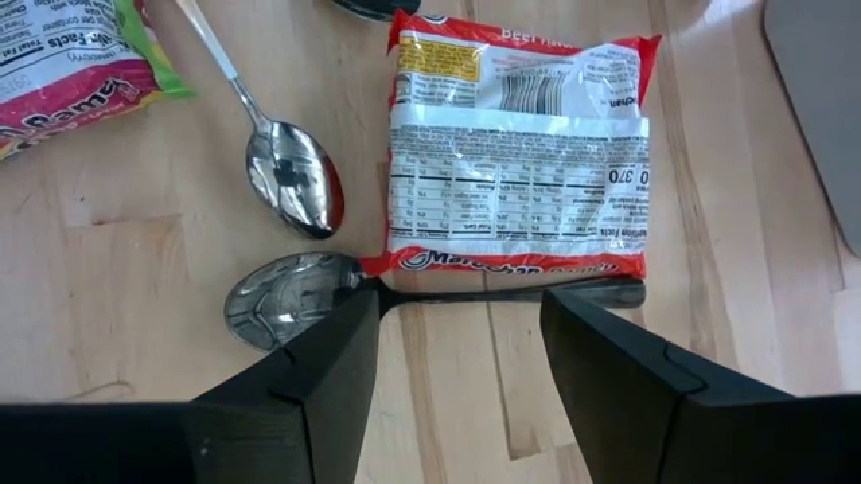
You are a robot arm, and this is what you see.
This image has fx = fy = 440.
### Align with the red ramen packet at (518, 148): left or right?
right

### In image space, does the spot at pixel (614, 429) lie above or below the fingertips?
below

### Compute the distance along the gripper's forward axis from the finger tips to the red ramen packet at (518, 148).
94 mm

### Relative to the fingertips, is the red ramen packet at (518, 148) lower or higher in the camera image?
higher

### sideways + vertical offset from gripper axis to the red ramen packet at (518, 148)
right by 28 mm and up by 26 mm

